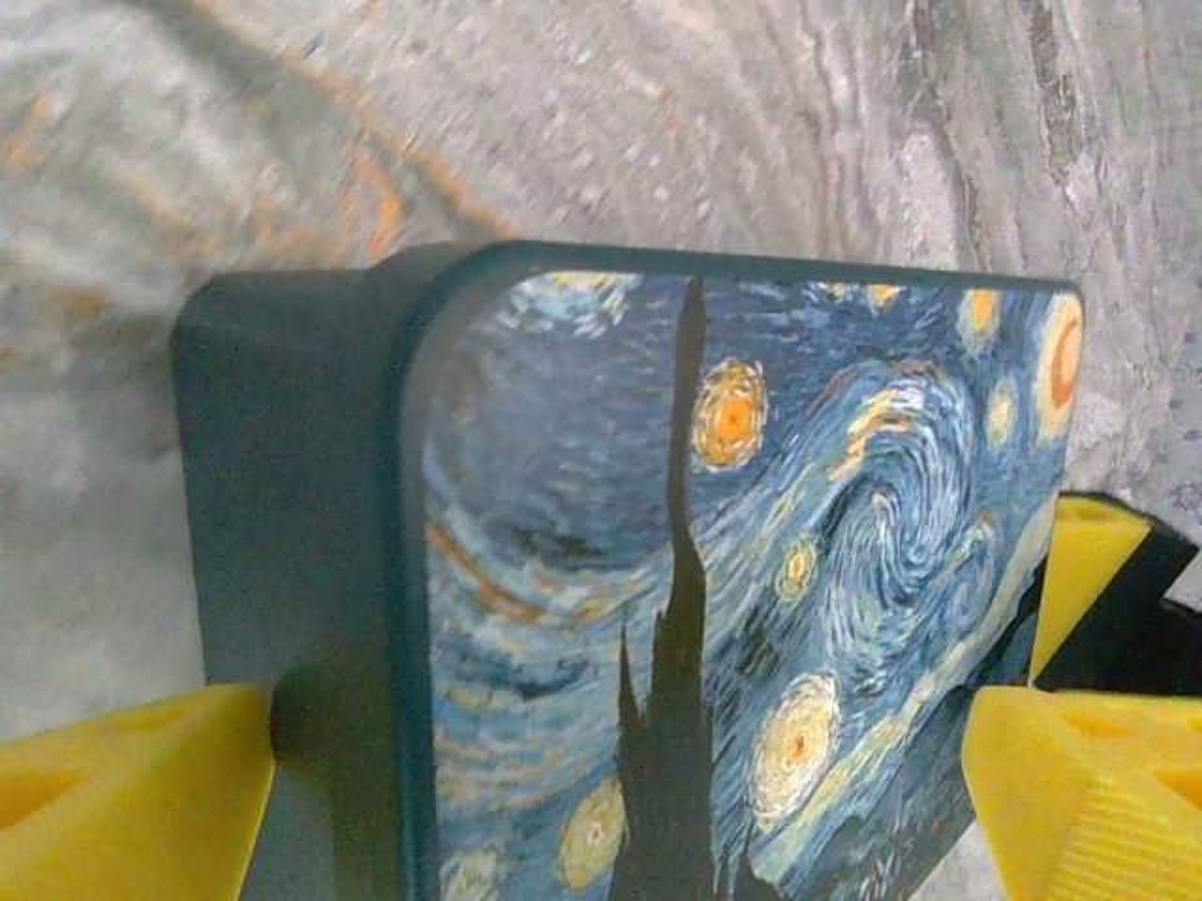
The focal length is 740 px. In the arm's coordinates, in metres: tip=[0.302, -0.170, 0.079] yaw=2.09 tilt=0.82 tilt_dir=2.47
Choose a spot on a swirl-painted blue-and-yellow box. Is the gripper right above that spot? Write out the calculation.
Swirl-painted blue-and-yellow box: pixel (624, 564)
Where the gripper would land: (620, 728)
Offset right in the image ≈ -0.006 m
Offset up in the image ≈ 0.025 m
Image right, in the arm's axes = (cos(yaw), sin(yaw)) = (cos(2.09), sin(2.09)) = (-0.496, 0.868)
Image up, in the arm's axes = (-sin(yaw), cos(yaw)) = (-0.868, -0.496)
Move = offset right × image right + offset up × image up = -0.006 × (-0.496, 0.868) + 0.025 × (-0.868, -0.496) = (-0.019, -0.018) m
Target = tip + move = (0.302, -0.170) + (-0.019, -0.018) = (0.283, -0.188) m
Length of the move = √((-0.019)² + (-0.018)²) = 0.026 m
Lined up (within 0.02 m)? 0.026 ≥ 0.02, so no
